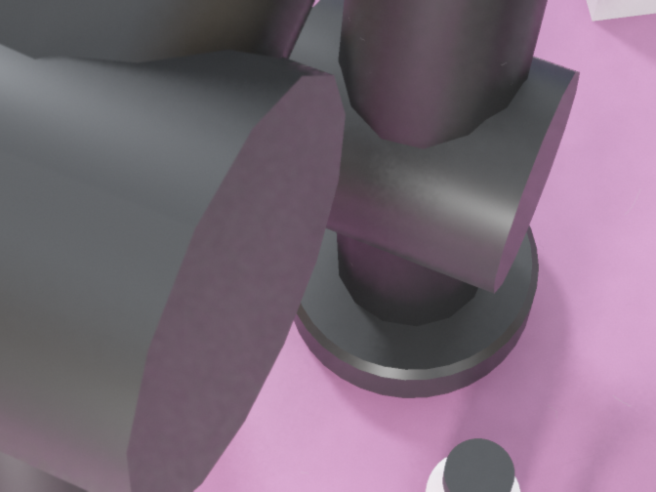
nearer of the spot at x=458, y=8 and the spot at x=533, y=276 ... the spot at x=458, y=8
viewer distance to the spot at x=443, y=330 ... 633 mm
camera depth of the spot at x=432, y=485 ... 541 mm
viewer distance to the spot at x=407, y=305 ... 614 mm
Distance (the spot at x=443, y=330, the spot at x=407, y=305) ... 31 mm
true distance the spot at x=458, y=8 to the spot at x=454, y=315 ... 231 mm
